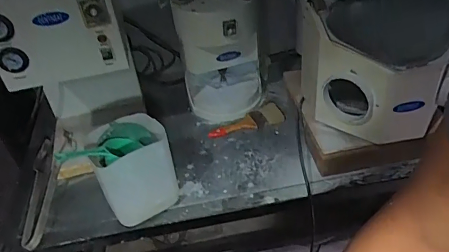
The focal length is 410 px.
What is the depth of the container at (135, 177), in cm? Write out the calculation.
Opposite edges: (119, 118), (152, 217)
True span ≈ 21.9 cm
Apparent span = √((152 - 119)² + (217 - 118)²) = 104 px
Distance from the camera = focal length × true span / apparent span = 410 × 21.9 / 104 = 86.3 cm
